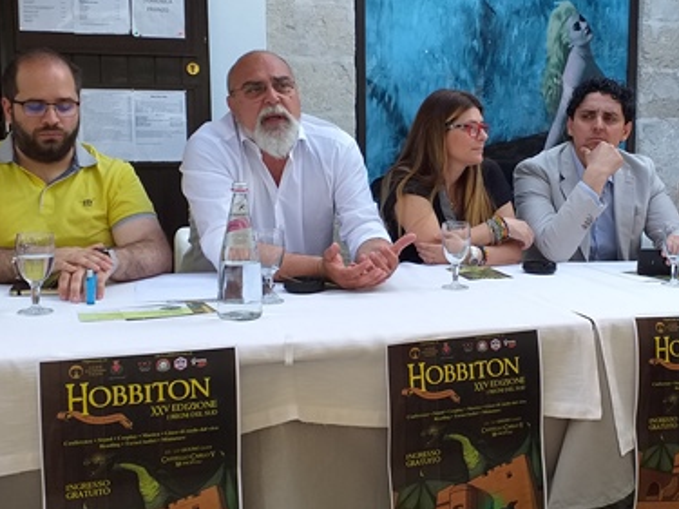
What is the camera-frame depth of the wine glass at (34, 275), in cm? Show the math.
Edges: (36, 233), (30, 316)
Actual span parallel to the image plane: about 17.5 cm
Apparent span = sqrt((36 - 30)^2 + (316 - 233)^2) = 83 px
Focal length: about 900 px
Distance = focal length * actual span / apparent span = 900 * 17.5 / 83 = 189.8 cm
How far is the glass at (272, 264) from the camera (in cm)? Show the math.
Edges: (268, 229), (275, 304)
Actual span parallel to the image plane: about 16.9 cm
Apparent span = sqrt((275 - 268)^2 + (304 - 229)^2) = 75 px
Distance = focal length * actual span / apparent span = 900 * 16.9 / 75 = 202.8 cm
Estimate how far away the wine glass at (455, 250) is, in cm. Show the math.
Edges: (455, 220), (455, 290)
Actual span parallel to the image plane: about 17.4 cm
Apparent span = 290 - 220 = 70 px
Distance = focal length * actual span / apparent span = 900 * 17.4 / 70 = 223.7 cm
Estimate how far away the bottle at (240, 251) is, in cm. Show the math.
Edges: (240, 182), (239, 320)
Actual span parallel to the image plane: about 28.3 cm
Apparent span = sqrt((240 - 239)^2 + (320 - 182)^2) = 138 px
Distance = focal length * actual span / apparent span = 900 * 28.3 / 138 = 184.6 cm
